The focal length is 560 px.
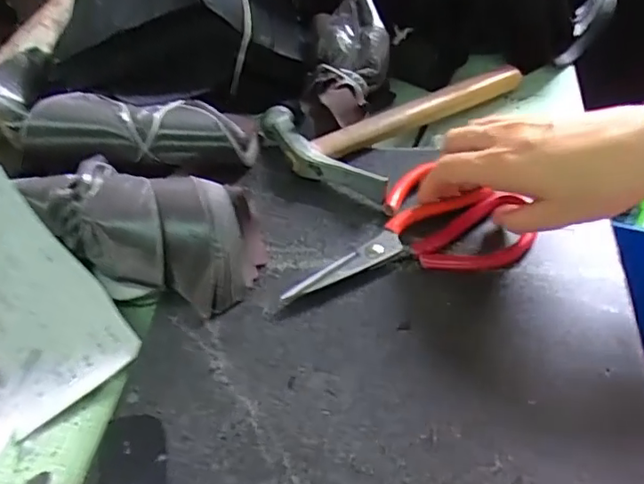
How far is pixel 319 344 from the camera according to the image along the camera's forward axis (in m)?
0.34

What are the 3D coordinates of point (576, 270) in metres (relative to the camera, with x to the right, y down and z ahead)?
(0.165, 0.018, 0.362)

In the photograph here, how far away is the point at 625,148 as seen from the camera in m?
0.29

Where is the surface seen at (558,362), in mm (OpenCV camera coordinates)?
(134, 69, 319)

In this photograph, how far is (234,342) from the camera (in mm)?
352

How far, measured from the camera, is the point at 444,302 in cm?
35.7

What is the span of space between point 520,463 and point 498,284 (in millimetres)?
115

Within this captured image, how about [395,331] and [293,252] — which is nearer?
[395,331]

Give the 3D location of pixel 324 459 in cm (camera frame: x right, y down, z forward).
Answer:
(0.1, 11.5, 29.6)

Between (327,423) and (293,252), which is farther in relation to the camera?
(293,252)

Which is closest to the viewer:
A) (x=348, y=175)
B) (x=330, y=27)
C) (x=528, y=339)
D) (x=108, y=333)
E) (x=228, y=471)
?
(x=228, y=471)

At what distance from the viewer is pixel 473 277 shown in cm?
36.5

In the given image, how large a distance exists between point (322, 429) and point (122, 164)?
262 millimetres

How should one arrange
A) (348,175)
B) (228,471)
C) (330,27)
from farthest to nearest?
1. (330,27)
2. (348,175)
3. (228,471)

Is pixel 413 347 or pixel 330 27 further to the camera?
pixel 330 27

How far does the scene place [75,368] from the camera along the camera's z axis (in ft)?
1.22

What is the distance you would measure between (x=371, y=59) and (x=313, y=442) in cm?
32.6

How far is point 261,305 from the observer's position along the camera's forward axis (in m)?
0.37

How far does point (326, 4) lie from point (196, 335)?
332 mm

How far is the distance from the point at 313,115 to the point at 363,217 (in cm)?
9.7

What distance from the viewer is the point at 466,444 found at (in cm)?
29.3

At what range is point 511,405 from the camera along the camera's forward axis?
1.000ft

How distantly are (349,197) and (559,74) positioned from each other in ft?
0.89
